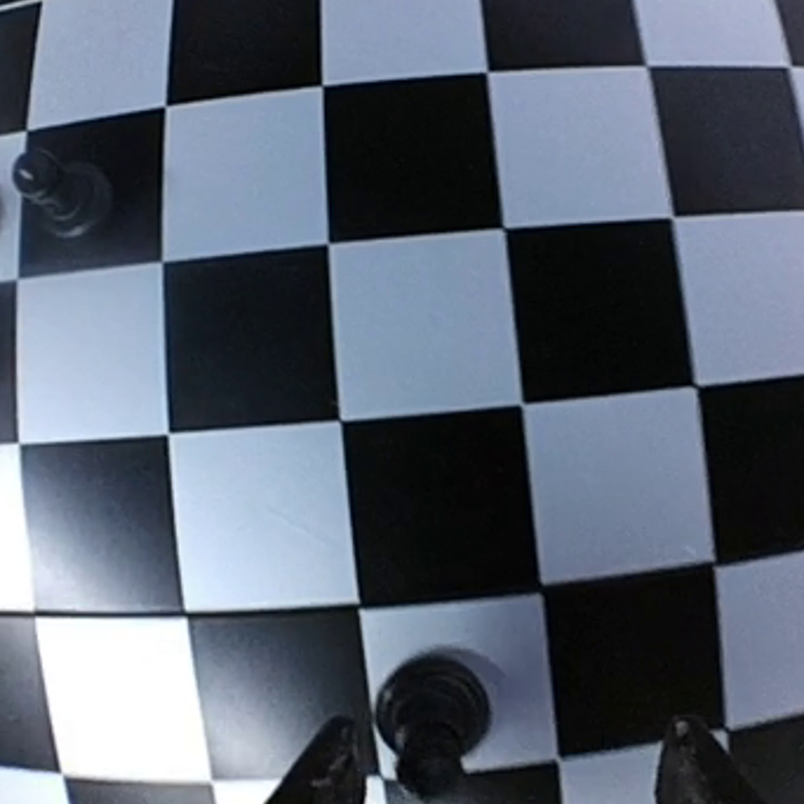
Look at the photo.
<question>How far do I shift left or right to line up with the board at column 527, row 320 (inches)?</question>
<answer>right 0.1</answer>
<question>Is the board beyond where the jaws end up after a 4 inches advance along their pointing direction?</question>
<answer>No.</answer>
